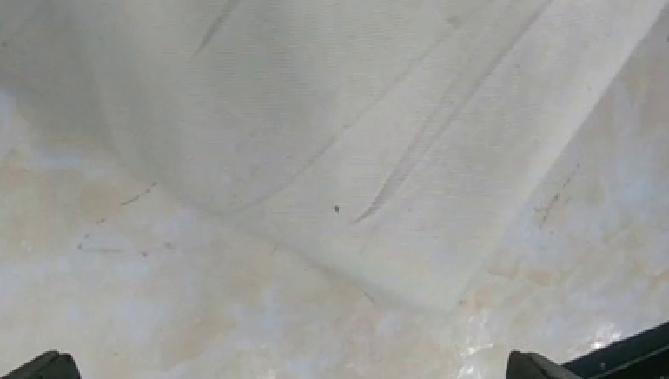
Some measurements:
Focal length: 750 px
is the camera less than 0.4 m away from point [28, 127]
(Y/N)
Y

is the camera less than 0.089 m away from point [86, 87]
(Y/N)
N

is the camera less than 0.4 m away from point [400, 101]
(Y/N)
Y

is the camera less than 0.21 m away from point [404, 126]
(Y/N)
N

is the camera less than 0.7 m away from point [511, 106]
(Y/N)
Y

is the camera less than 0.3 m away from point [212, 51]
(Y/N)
Y

